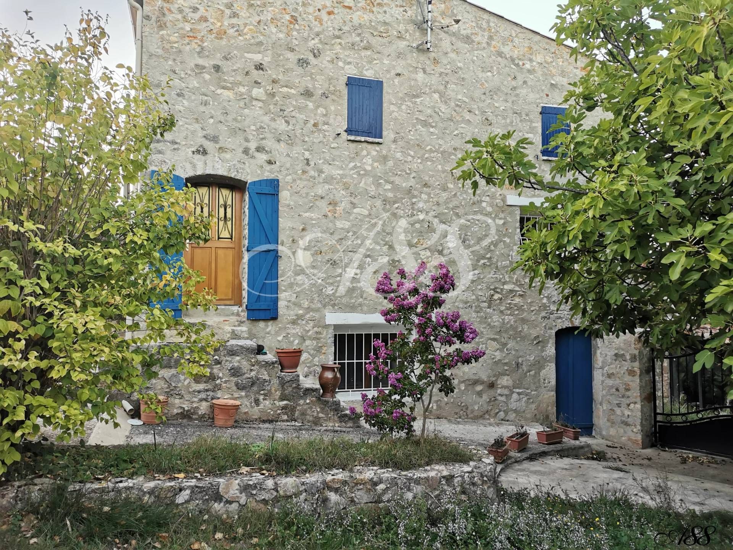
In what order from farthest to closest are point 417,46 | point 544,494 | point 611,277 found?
1. point 417,46
2. point 544,494
3. point 611,277

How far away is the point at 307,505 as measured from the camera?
4.23 meters

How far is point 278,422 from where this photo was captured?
6.60 m

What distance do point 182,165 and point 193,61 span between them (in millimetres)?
1471

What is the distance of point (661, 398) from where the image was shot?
8898 millimetres

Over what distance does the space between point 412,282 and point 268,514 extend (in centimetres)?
310

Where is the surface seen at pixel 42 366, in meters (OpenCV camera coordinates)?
(-2.00, 0.57, 3.28)

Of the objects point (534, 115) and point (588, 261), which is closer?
point (588, 261)

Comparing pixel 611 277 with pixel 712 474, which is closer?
pixel 611 277

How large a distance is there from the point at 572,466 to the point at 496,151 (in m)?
4.54

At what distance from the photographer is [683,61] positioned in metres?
3.75

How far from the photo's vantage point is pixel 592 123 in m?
9.69

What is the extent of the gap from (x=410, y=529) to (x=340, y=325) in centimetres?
408

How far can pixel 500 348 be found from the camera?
871 centimetres

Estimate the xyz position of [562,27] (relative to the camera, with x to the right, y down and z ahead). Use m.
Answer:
(1.90, -2.39, 5.11)

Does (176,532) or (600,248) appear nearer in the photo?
(176,532)

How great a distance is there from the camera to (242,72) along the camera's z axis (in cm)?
753

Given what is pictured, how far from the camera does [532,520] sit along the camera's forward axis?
440 centimetres

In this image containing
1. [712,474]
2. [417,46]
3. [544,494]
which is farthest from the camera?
[417,46]

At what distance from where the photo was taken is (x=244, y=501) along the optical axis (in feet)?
13.6

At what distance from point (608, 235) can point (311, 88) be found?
5.44m

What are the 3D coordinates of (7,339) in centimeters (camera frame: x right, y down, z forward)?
(-244, 44, 360)

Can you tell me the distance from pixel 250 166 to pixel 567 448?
6.10m
